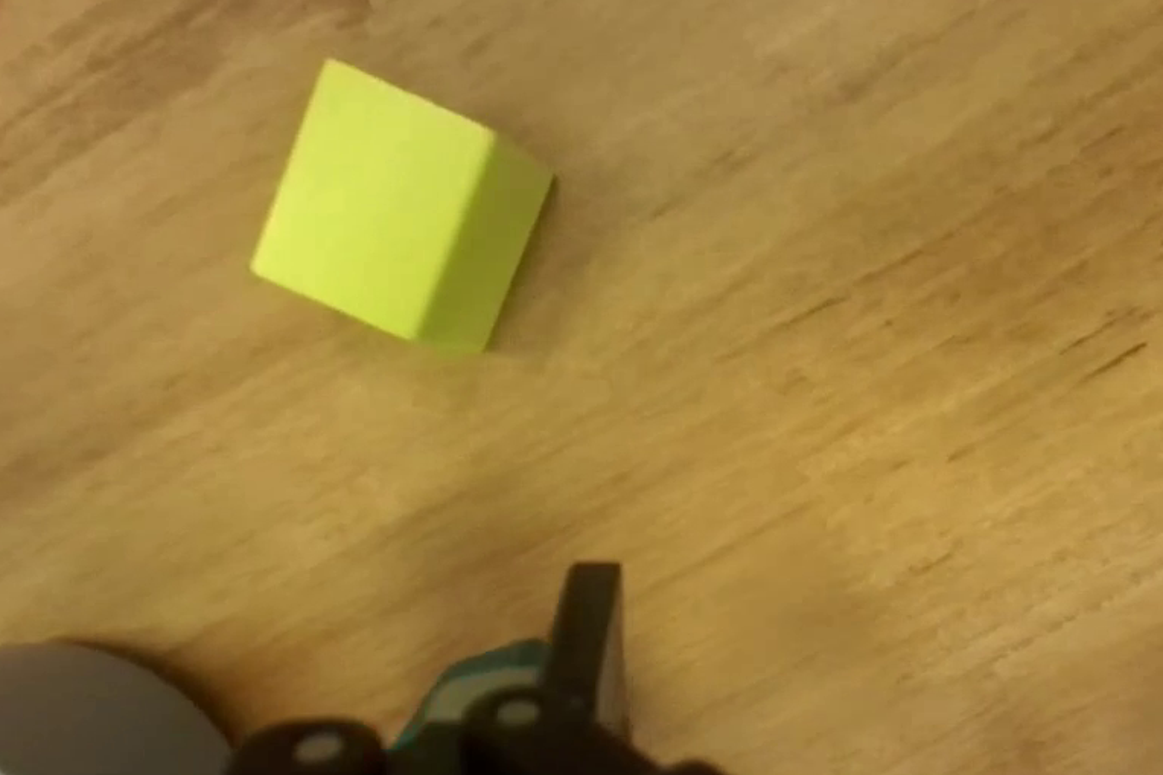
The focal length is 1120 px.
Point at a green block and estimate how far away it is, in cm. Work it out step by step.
Pixel: (410, 192)
Endpoints: (286, 166), (520, 259)
Size in pixels = √((520 − 286)² + (259 − 166)²) = 252 px
True size ≈ 3.9 cm
Depth = focal length × true size ÷ size in pixels = 1120 × 3.9 ÷ 252 = 17.3 cm
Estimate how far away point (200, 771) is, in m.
0.19
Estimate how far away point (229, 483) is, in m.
0.20
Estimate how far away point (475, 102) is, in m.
0.19
